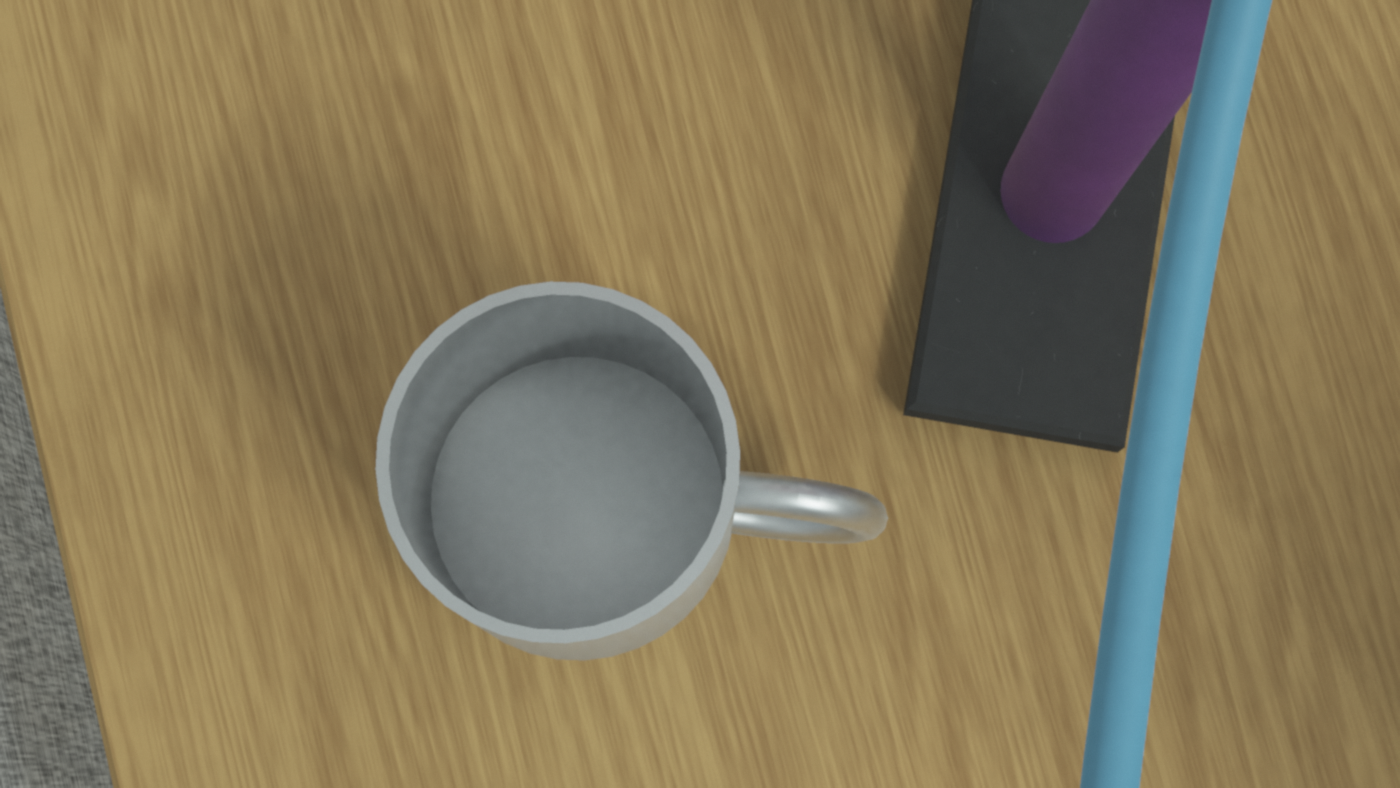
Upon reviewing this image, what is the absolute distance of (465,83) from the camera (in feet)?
2.138

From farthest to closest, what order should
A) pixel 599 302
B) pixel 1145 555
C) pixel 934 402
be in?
pixel 934 402, pixel 599 302, pixel 1145 555

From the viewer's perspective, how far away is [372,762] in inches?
24.58

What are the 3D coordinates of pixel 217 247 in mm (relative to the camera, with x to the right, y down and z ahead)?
(-129, -39, 645)

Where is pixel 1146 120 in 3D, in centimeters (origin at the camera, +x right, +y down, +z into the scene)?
(9.4, -5.8, 51.1)

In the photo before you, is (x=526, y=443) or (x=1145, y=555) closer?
(x=1145, y=555)

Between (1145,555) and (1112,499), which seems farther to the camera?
(1112,499)

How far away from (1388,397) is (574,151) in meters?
0.225

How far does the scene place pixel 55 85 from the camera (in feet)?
2.138

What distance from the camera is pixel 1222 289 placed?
643 millimetres

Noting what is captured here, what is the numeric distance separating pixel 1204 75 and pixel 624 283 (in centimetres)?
27.2

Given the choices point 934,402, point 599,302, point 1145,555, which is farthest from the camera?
point 934,402

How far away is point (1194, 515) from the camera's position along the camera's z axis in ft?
2.079

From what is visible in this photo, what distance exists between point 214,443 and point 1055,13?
0.249 meters

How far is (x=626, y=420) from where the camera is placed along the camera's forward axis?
634mm

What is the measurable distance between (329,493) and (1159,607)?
0.298m

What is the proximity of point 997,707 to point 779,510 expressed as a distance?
10.6 centimetres

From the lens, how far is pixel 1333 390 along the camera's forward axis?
639 mm

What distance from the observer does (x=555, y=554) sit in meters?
0.628

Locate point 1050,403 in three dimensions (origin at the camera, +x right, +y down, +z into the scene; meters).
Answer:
(0.090, 0.002, 0.623)

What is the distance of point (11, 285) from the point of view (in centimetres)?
64.3

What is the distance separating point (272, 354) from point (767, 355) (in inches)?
5.16
